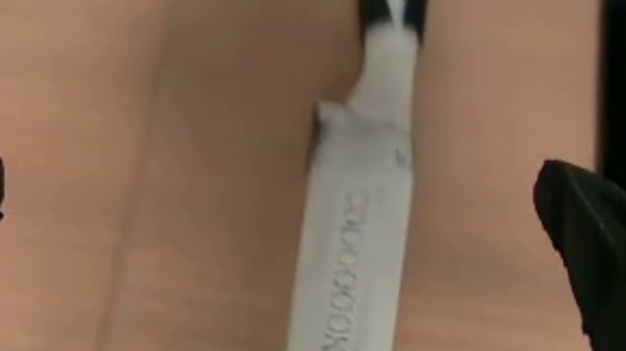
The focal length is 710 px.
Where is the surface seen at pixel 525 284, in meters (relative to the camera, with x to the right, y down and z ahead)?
(0.090, 0.047, 0.315)

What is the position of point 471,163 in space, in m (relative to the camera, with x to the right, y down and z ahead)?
(0.071, -0.005, 0.335)

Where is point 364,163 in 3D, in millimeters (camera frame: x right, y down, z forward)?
(22, -5, 316)

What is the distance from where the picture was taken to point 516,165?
0.335 m

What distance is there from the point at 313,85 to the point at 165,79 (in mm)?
73

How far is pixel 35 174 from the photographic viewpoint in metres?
0.325

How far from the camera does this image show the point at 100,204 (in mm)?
321

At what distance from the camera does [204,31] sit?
1.170ft

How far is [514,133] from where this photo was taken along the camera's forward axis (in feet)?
1.118

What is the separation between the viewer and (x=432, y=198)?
0.328 metres

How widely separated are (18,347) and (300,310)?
0.411ft

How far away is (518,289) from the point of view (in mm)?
314

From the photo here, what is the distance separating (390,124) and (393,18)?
5.3cm

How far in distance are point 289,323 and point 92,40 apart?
0.579ft

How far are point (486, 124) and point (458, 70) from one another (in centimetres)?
3.1

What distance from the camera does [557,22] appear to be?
0.363m

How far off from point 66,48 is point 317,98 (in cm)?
13.1

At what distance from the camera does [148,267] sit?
0.311 meters
